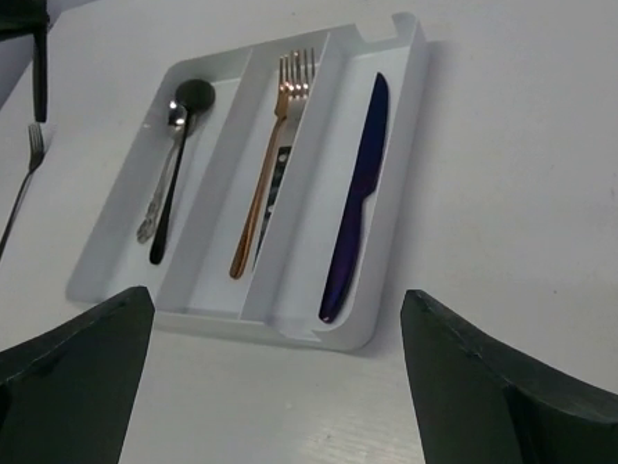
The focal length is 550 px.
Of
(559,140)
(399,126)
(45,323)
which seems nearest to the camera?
(559,140)

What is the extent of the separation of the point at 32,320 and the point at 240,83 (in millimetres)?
293

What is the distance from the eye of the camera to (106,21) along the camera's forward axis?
30.27 inches

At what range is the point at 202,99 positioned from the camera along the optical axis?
530 millimetres

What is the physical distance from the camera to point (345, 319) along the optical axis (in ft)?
1.044

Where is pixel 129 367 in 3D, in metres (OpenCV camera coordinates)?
(-0.044, 0.033, 0.132)

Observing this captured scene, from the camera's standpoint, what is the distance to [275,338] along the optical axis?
1.184 feet

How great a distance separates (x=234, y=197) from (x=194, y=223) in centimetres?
4.2

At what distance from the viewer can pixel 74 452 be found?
9.9cm

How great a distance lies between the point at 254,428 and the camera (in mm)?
343

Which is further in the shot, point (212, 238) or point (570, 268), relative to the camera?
point (212, 238)

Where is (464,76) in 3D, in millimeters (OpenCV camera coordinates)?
(117, -117, 411)

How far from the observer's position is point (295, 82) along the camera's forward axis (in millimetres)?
482

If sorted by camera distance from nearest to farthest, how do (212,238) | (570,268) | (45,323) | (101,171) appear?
(570,268)
(212,238)
(45,323)
(101,171)

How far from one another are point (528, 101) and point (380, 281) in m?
0.162

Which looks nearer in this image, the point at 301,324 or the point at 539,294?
the point at 539,294

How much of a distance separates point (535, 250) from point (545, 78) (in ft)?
0.438

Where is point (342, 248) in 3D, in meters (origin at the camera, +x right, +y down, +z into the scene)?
(0.023, 0.011, 0.374)

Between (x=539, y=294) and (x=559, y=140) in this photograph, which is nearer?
(x=539, y=294)

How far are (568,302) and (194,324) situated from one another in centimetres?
23.8

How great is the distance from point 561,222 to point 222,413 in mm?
244

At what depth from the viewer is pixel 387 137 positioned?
0.411 metres

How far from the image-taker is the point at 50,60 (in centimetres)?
79.0
